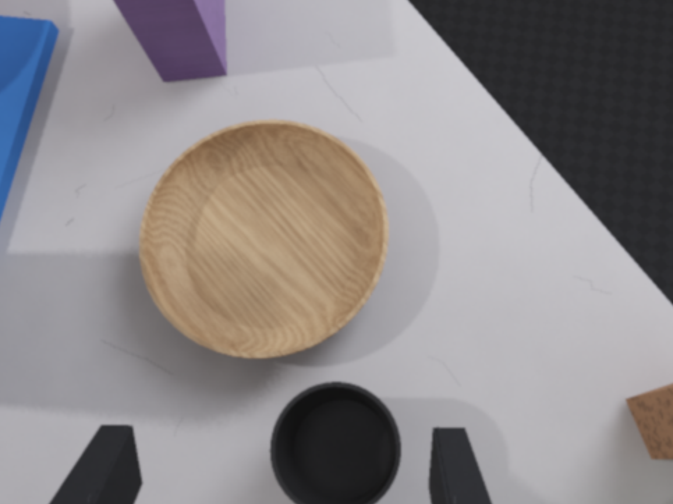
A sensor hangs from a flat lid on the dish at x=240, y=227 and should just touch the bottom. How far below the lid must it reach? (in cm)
1.4 cm

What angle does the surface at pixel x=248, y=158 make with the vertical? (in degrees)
58°

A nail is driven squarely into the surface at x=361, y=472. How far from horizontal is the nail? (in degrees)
90°

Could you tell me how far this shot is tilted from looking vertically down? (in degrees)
18°

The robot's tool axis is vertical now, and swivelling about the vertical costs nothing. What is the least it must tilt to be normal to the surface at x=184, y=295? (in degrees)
33°

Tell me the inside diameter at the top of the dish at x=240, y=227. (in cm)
8.7 cm

